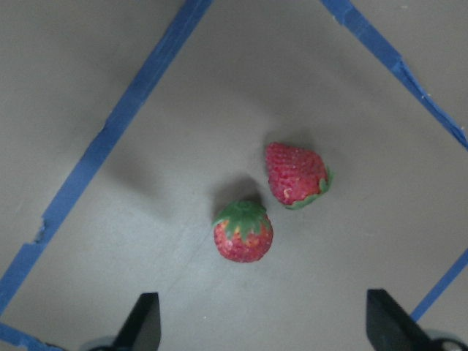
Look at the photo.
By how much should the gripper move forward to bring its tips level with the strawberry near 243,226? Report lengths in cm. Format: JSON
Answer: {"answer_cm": 1.0}
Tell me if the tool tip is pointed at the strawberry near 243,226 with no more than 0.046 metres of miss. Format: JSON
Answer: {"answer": true}
